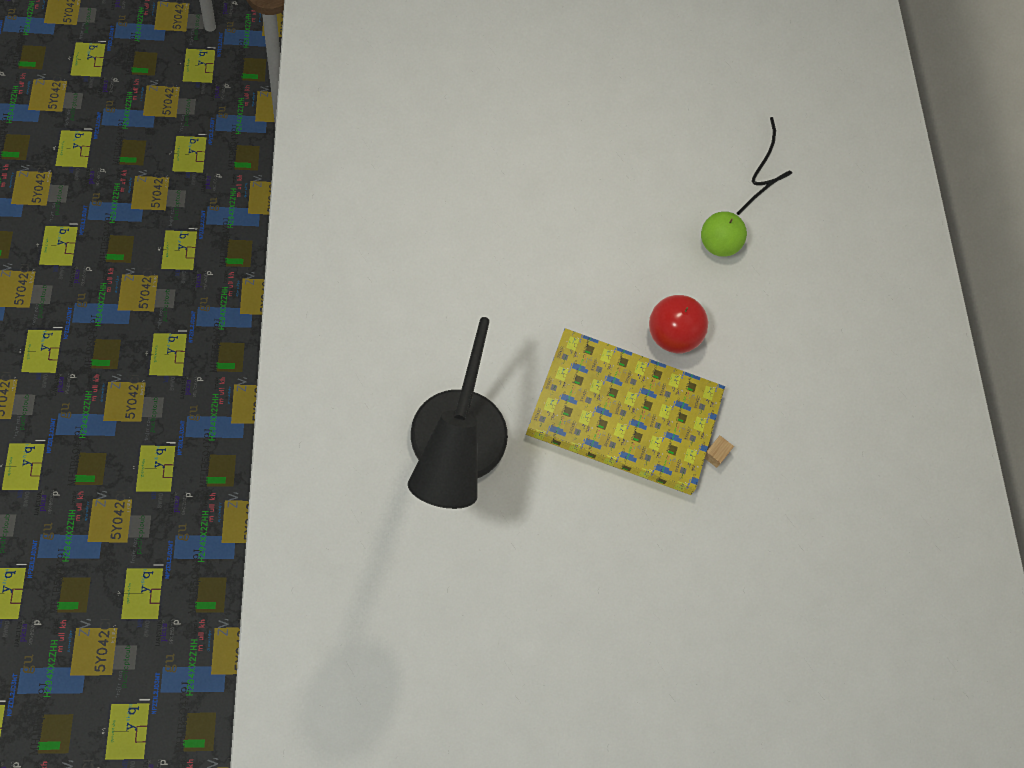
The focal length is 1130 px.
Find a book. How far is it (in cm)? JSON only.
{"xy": [627, 411], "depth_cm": 155.5}
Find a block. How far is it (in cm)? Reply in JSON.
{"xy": [718, 451], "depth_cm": 155.1}
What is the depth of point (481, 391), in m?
1.57
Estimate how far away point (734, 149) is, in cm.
179.5
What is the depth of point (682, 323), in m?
1.57
